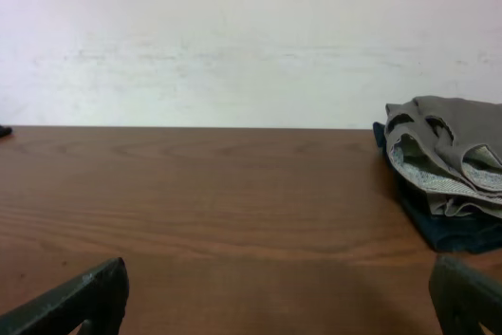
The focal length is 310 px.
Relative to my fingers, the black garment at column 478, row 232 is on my right.
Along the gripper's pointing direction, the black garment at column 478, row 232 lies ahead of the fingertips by 192 millimeters.
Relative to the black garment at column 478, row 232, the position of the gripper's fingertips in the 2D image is lower.
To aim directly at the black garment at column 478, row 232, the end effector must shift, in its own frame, down.
